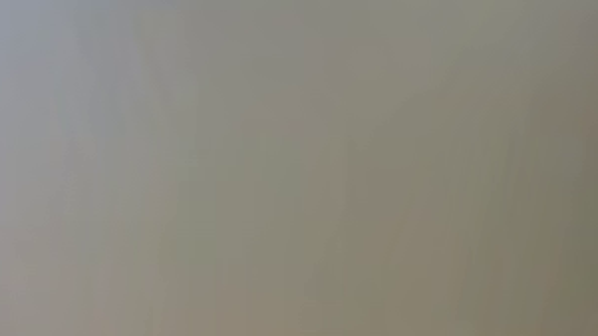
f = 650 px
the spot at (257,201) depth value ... 631 mm.
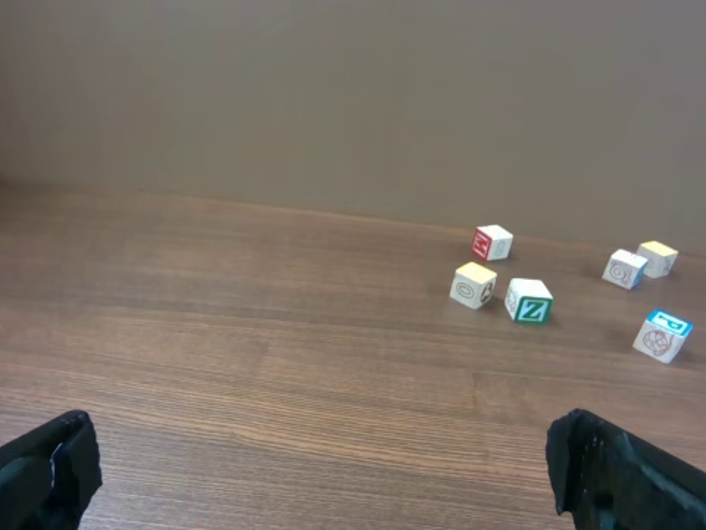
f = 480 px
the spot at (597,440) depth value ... 86 mm.
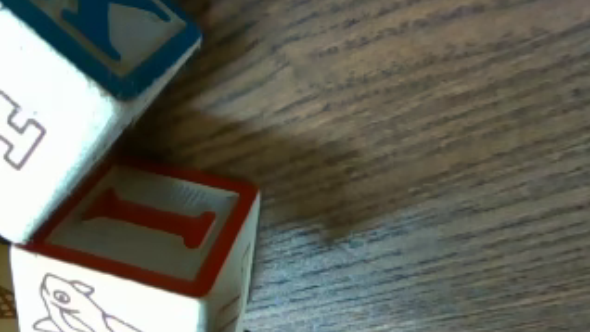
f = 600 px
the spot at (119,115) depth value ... 68 mm.
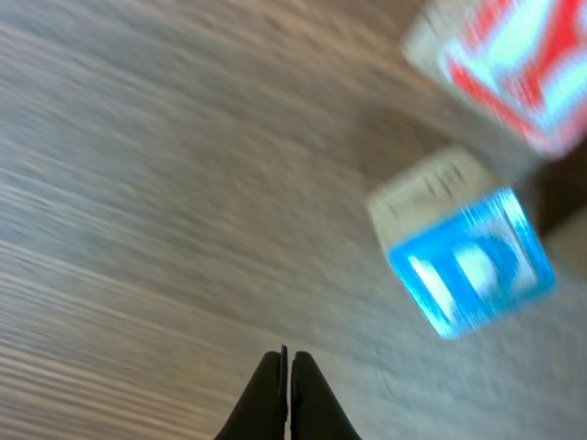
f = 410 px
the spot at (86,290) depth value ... 135 mm.
